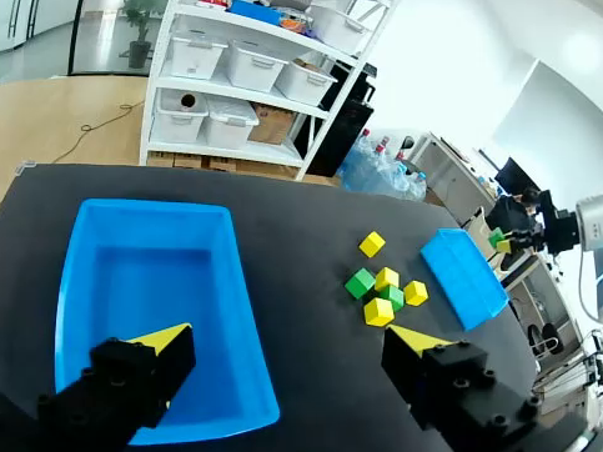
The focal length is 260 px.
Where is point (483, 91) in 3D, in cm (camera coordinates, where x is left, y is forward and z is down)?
(-226.0, 234.1, -165.4)

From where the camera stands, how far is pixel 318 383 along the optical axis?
0.856 feet

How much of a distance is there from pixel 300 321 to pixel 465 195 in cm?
300.6

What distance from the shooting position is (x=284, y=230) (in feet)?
1.354

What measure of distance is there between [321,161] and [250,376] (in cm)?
192.1

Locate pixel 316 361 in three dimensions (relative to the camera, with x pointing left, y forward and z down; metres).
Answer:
(-0.019, 0.280, 0.159)

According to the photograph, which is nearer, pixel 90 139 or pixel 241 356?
pixel 241 356

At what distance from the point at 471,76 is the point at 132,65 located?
3.773m

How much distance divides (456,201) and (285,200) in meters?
2.916

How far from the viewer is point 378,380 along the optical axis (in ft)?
0.963

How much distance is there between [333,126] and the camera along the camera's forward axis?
178.5cm

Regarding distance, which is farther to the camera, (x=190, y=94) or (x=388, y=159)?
(x=388, y=159)

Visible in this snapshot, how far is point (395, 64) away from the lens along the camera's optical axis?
195.3 centimetres

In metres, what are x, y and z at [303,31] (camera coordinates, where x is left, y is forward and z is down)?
(-0.031, 1.236, -1.139)

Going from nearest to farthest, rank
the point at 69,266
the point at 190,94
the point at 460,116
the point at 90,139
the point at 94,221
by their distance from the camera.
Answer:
the point at 69,266 < the point at 94,221 < the point at 190,94 < the point at 90,139 < the point at 460,116

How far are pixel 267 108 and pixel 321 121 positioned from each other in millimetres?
446

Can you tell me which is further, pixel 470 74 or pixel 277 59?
pixel 470 74

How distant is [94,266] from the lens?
0.732 ft

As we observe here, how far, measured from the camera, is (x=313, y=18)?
1.223m

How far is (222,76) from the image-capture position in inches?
51.06

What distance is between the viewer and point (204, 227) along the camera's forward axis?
0.287m

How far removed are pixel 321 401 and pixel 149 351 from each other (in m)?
0.247

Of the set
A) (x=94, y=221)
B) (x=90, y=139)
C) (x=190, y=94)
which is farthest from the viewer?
(x=90, y=139)
